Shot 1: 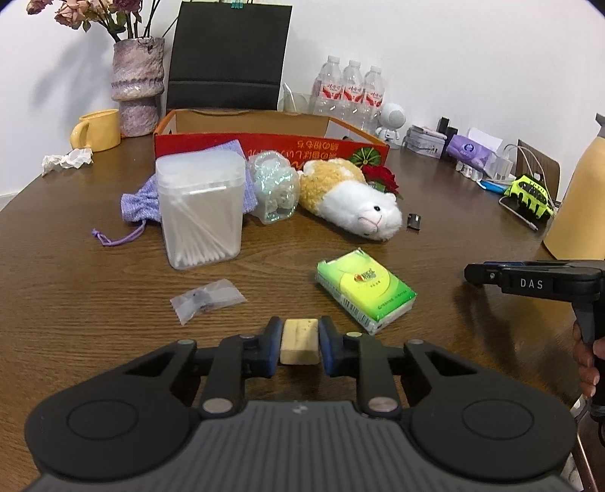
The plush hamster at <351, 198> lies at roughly 26.7cm from the camera.
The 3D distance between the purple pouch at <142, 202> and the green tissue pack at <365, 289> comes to 21.8cm.
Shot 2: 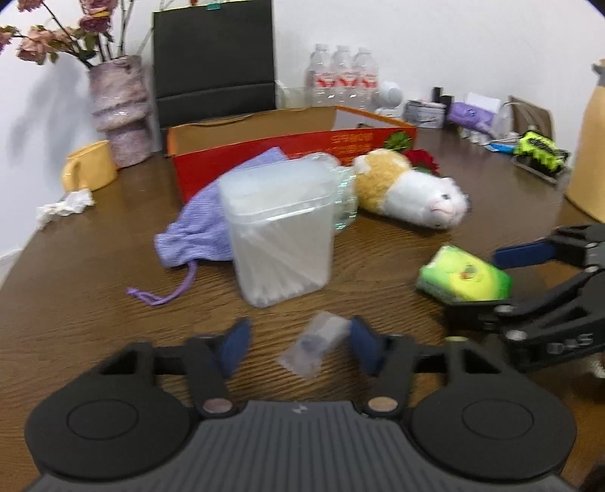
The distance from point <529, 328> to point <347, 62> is 72.6cm.
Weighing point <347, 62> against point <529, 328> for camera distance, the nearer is point <529, 328>.
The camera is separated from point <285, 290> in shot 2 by 18.2cm.
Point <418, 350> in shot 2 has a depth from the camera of 9.0cm.
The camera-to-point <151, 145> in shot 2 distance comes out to 54.0cm.
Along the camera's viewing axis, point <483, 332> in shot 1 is 20.0cm out.
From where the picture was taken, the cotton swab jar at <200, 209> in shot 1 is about 18.8cm away.
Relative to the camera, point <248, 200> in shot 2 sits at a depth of 14.2cm.
